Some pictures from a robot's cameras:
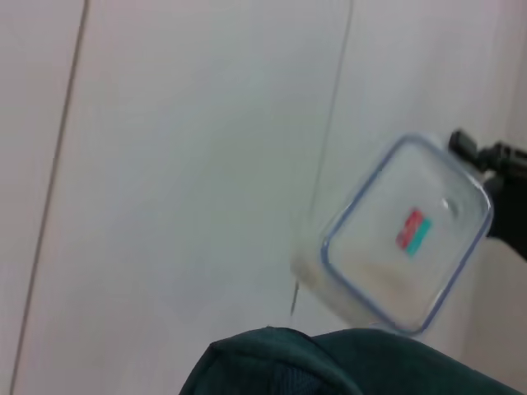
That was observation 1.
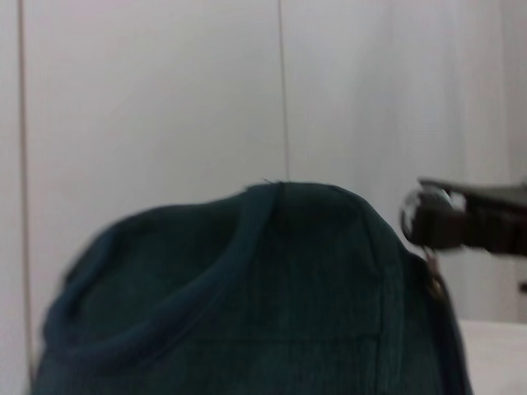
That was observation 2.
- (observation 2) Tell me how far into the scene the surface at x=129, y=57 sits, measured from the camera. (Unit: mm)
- around 538 millimeters
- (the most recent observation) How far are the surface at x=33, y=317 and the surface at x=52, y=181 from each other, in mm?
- around 123 millimeters
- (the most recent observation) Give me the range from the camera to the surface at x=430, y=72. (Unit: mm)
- around 1149 millimeters
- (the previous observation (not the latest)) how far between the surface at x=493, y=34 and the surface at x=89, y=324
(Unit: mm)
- around 1235 millimeters
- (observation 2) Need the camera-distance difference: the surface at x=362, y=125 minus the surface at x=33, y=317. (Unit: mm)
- around 455 millimeters
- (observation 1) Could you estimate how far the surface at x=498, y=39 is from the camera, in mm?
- around 1315 millimeters
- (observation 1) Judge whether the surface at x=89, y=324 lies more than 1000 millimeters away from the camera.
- nope
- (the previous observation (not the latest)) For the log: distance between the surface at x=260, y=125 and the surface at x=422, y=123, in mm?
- around 516 millimeters
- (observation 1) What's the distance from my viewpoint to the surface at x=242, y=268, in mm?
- around 568 millimeters
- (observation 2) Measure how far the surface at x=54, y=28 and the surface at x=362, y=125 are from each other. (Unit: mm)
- around 573 millimeters
